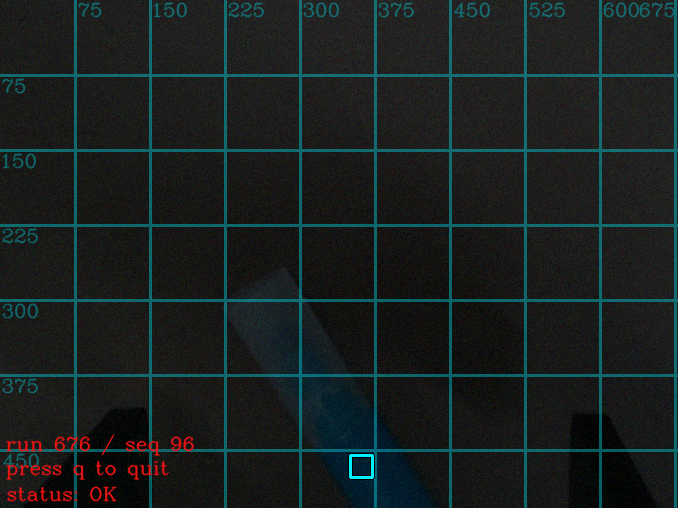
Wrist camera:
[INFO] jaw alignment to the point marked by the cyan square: 0.0 inches to the left, then 0.2 inches down
